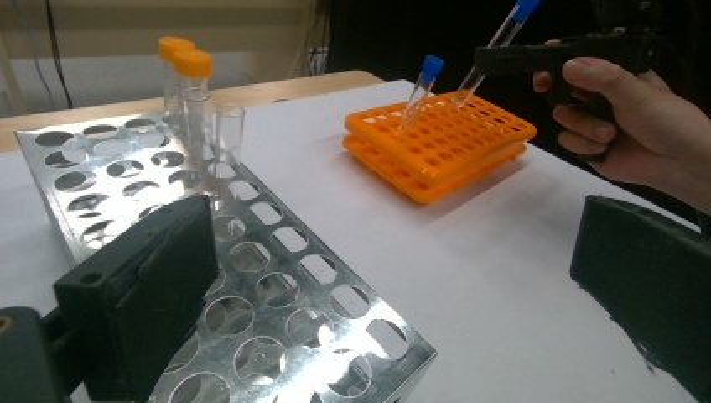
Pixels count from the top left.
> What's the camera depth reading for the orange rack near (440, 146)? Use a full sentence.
Along the camera's viewing axis, the orange rack near (440, 146) is 14.5 inches out.
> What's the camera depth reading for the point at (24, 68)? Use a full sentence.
Along the camera's viewing axis, the point at (24, 68) is 46.6 inches out.
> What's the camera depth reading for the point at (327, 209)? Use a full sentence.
Along the camera's viewing axis, the point at (327, 209) is 13.1 inches out.
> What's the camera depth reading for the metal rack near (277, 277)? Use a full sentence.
Along the camera's viewing axis, the metal rack near (277, 277) is 6.6 inches out.
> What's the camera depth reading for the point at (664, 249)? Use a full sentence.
Along the camera's viewing axis, the point at (664, 249) is 2.8 inches out.
